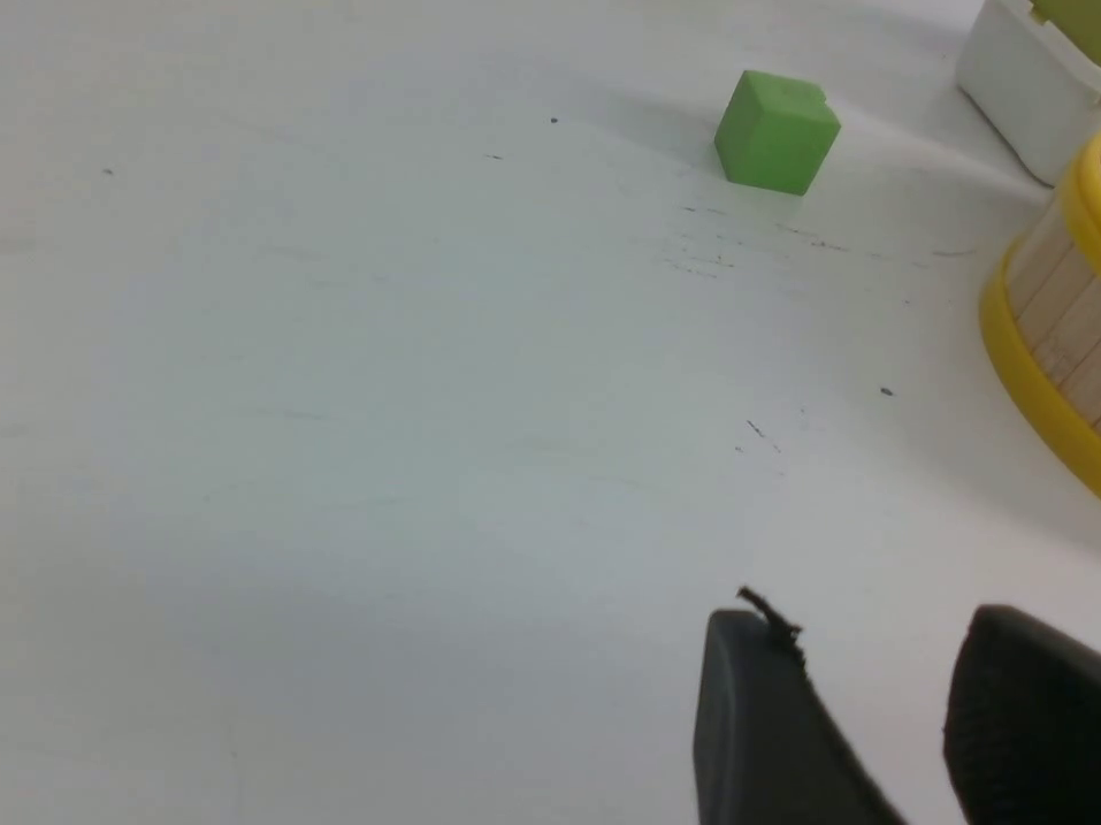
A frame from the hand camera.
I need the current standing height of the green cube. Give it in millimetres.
37mm.
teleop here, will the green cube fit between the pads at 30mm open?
No.
